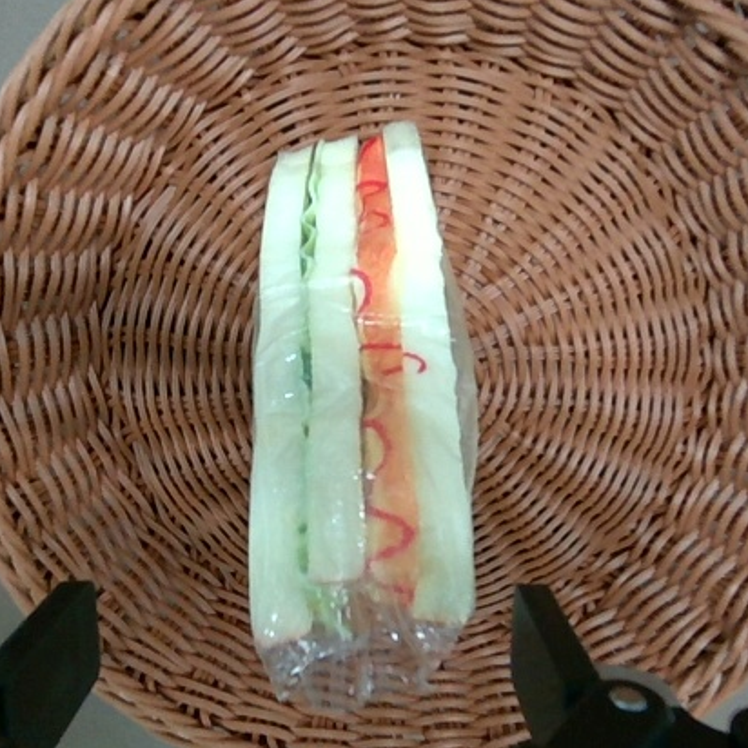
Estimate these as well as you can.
What is the depth value of the sandwich @ column 358, row 414?
16.0 cm

am I lined up on the sandwich @ column 358, row 414 to within 2.3 cm
Reply YES or NO.
NO

Approach-axis distance from fingertips to the basket @ column 649, row 360, please.
9.1 cm

